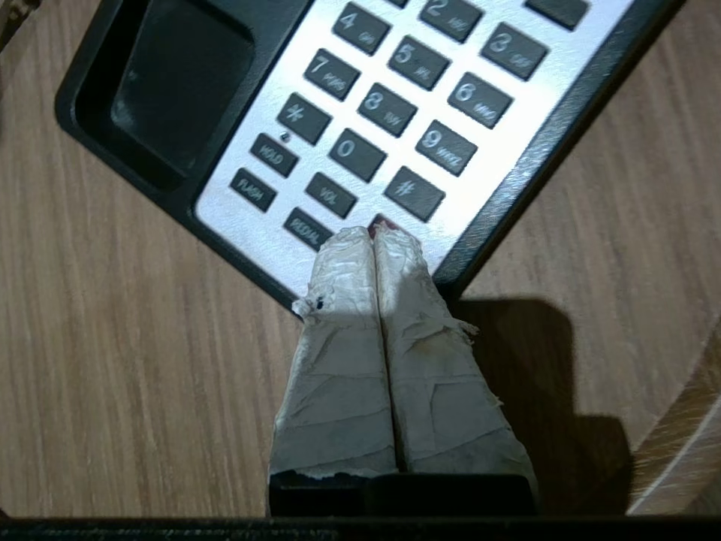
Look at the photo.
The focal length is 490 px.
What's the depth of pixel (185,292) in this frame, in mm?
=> The depth is 189mm.
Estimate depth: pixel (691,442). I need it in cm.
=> About 15.2cm.
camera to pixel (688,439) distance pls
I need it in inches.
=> Looks like 6.0in.
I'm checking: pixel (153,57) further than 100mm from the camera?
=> yes
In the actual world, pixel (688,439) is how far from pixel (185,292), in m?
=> I get 0.179m.
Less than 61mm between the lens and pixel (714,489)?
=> no
